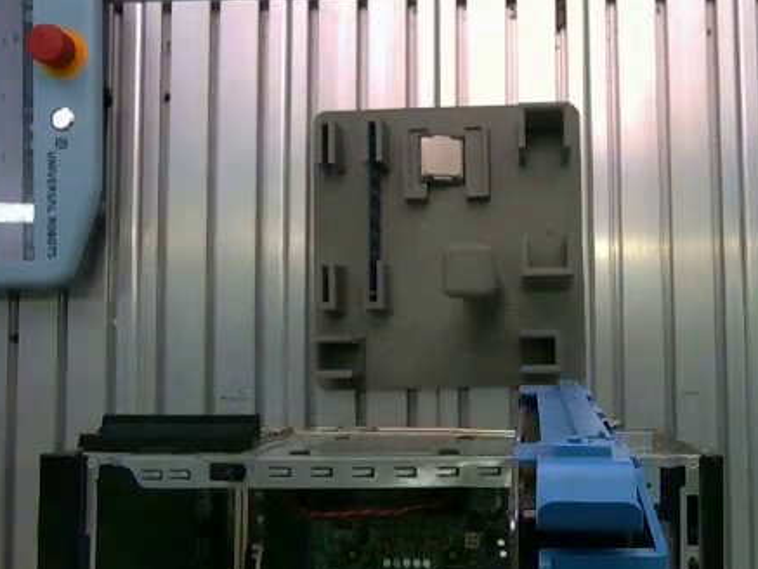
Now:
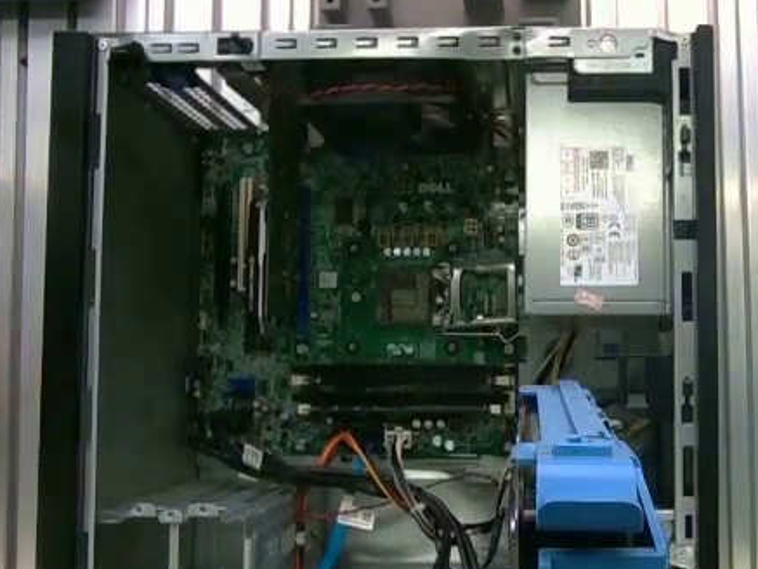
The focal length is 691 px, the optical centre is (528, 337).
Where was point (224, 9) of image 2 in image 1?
[217, 290]
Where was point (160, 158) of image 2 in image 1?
[153, 507]
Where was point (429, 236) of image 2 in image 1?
[429, 547]
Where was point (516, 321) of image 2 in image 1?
out of view
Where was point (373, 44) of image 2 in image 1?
[370, 473]
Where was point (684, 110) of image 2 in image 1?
[692, 540]
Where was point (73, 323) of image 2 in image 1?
out of view
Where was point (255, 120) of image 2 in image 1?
hidden
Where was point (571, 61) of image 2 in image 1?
hidden
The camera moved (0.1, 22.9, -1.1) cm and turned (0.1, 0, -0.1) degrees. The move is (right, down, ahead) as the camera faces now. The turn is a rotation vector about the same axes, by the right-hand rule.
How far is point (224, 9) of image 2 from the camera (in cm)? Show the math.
Same point in image 1: (217, 290)
Lens distortion: small
Without the rotation = (217, 290) rotated by (-0.1, 0, 0.1) degrees = (217, 291)
Parallax in y = 291 − 9 = 282 px
Pixels from centre = 291 − 337 = -46 px
Depth = (focal length × move down − pixels from centre × move ahead) / parallax = (691 × 22.9 − (-46) × (-1.1)) / 282 = (15823.9 − 50.6) / 282 = 15773.3 / 282 = 55.9 cm
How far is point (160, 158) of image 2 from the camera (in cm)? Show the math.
Same point in image 1: (153, 507)
Lens distortion: small
Without the rotation = (153, 507) rotated by (-0.1, 0, 0.1) degrees = (153, 508)
Parallax in y = 508 − 158 = 350 px
Pixels from centre = 508 − 337 = 171 px
Depth = (focal length × move down − pixels from centre × move ahead) / parallax = (691 × 22.9 − 171 × (-1.1)) / 350 = (15823.9 − (-188.1)) / 350 = 16012 / 350 = 45.7 cm
